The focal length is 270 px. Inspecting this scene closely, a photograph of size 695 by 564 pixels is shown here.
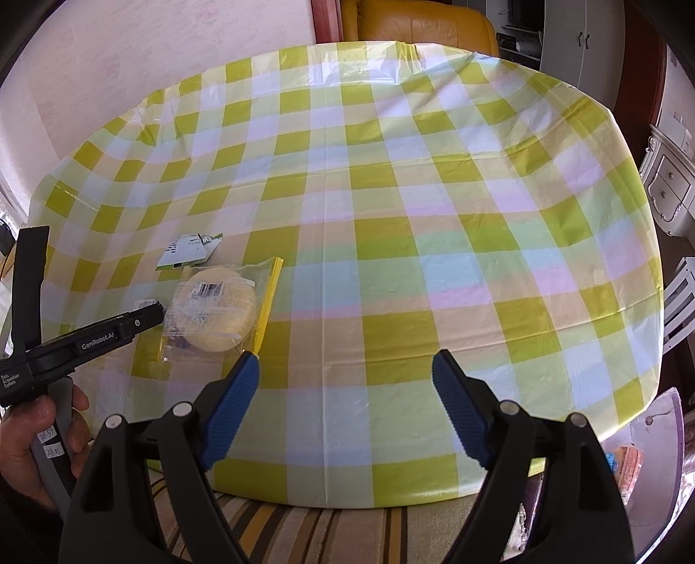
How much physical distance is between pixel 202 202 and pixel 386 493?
39.2 centimetres

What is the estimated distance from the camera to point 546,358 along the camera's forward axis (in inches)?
6.57

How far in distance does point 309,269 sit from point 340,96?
1.185 feet

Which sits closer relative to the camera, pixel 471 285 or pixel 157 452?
pixel 157 452

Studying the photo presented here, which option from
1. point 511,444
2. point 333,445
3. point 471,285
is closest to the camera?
point 511,444

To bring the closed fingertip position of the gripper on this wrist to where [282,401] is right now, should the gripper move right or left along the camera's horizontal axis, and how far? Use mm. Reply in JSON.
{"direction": "left", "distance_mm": 46}

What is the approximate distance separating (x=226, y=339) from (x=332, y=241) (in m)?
0.14

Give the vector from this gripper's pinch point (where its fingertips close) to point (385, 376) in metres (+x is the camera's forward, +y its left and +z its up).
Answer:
(0.049, -0.026, -0.027)

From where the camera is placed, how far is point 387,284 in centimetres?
22.1

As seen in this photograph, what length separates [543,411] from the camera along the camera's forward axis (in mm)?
143

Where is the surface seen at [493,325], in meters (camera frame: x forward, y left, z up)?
(0.190, -0.118, -0.032)

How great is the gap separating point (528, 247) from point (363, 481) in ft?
0.85

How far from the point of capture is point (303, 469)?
5.69 inches

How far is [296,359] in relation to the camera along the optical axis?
0.19 m

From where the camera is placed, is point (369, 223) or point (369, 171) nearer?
point (369, 223)

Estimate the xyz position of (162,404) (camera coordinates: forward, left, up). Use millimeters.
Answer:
(172, 157, -101)

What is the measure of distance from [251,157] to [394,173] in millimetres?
228

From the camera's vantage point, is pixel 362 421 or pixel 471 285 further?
pixel 471 285

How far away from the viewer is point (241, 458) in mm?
149

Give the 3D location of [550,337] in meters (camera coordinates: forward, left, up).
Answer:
(0.176, -0.173, -0.044)

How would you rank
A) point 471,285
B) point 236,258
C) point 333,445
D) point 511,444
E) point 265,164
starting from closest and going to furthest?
point 511,444 → point 333,445 → point 471,285 → point 236,258 → point 265,164

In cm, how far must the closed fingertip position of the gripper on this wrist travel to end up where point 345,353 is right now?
6.3

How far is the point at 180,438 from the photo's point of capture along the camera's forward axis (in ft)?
0.18

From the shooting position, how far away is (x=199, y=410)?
70 millimetres

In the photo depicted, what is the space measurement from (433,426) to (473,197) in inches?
9.75

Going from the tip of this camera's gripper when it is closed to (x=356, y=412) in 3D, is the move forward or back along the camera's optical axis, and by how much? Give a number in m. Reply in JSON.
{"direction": "forward", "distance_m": 0.036}

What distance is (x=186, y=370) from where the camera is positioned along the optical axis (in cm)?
19.0
